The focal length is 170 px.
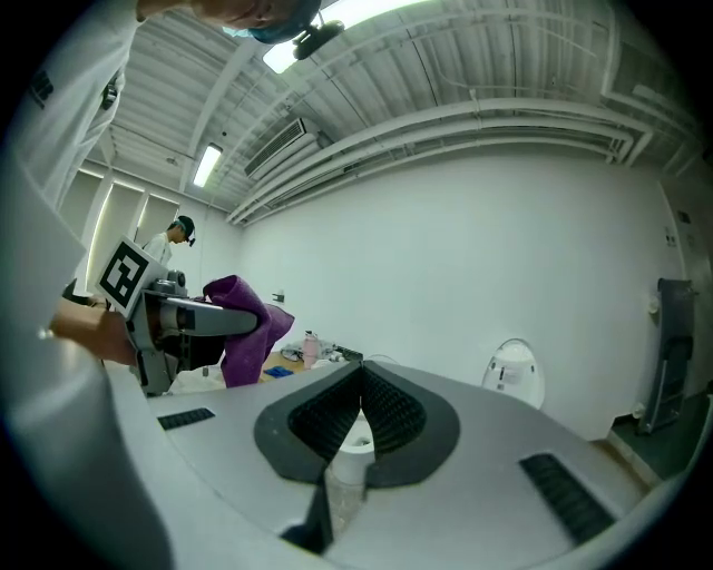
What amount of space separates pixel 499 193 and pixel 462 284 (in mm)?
796

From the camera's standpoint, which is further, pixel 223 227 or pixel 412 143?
pixel 223 227

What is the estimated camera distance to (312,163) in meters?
1.53

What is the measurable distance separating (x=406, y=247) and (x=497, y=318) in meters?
0.86

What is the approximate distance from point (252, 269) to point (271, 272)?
2.357 feet

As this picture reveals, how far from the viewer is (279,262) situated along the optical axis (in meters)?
2.27

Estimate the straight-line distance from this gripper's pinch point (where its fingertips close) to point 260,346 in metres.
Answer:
0.11

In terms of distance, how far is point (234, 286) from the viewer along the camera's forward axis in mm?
141

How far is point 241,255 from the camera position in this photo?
124.71 inches

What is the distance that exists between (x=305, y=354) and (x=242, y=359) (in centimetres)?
109.3

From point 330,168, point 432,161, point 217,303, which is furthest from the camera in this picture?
point 330,168

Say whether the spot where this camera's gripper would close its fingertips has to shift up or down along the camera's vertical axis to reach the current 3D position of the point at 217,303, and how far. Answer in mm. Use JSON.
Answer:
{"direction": "up", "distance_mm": 31}

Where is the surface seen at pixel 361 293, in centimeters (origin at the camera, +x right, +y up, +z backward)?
(3.5, -11.4, -148.8)

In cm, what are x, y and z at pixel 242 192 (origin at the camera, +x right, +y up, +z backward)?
(-211.7, 163.0, -253.2)

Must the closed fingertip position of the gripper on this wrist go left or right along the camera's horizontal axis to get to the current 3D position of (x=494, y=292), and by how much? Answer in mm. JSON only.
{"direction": "right", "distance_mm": 928}

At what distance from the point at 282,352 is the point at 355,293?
80.6 cm

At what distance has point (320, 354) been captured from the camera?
4.165 feet

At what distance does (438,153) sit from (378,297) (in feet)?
4.53

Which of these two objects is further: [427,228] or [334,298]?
[334,298]

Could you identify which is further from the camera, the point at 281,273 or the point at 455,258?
the point at 281,273

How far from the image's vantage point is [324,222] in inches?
74.83

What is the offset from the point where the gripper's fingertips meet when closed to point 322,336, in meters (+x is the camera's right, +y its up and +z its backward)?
(-0.349, -0.519, -1.536)

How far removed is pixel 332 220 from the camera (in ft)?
6.03

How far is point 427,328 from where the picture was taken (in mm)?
1151

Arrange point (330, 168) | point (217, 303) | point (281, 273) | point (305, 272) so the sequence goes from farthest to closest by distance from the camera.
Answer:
1. point (281, 273)
2. point (305, 272)
3. point (330, 168)
4. point (217, 303)

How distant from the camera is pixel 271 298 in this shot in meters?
2.24

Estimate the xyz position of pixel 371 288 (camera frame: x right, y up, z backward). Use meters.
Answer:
(0.121, -0.072, -1.443)
